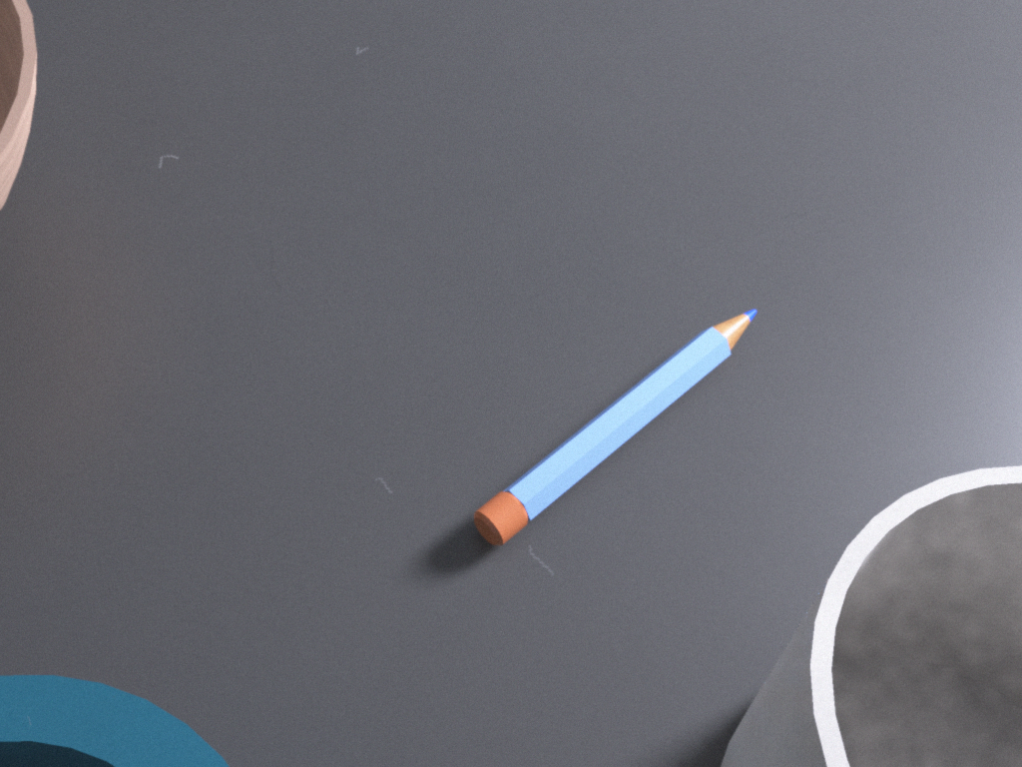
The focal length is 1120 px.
[request] How far away from the viewer does the pencil @ (606, 431) sit? I need it in centimeters.
[reply] about 26.7 cm
[request] How far away from the viewer does point (975, 753) sit? I need it in centimeters.
[reply] about 23.0 cm
[request] How far away from the viewer does point (2, 729) sit? I need it in centimeters.
[reply] about 18.5 cm
